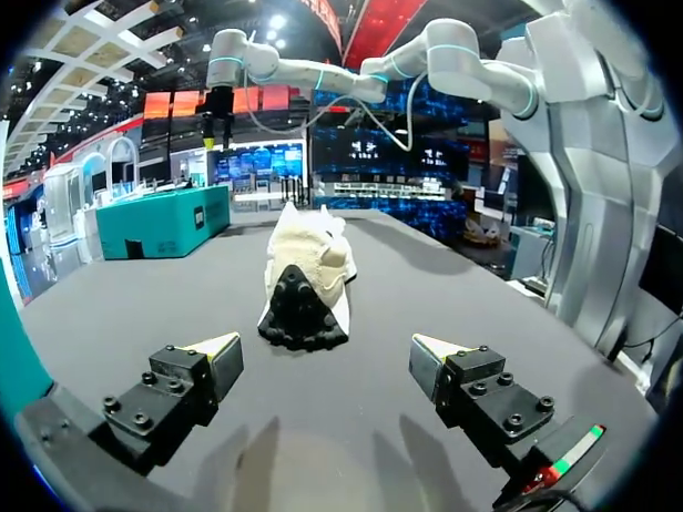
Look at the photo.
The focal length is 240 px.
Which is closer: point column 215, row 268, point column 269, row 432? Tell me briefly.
Point column 269, row 432, I think.
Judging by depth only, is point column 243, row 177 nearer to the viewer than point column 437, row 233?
no
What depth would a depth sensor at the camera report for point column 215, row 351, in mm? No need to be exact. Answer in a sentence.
It's roughly 78 mm from the lens.
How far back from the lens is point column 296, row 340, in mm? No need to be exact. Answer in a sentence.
I'd say 203 mm.
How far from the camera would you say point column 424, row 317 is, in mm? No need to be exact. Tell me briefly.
Around 256 mm.
